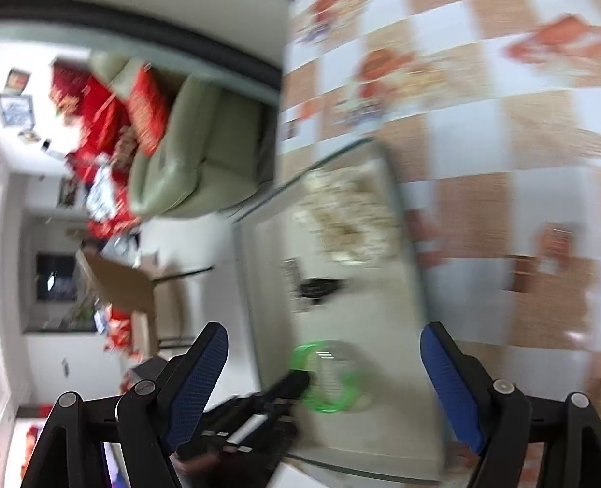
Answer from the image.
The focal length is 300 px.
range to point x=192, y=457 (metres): 0.143
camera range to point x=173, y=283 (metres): 2.108
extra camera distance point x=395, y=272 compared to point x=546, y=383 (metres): 0.101
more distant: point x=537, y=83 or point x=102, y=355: point x=102, y=355
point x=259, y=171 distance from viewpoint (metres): 1.392
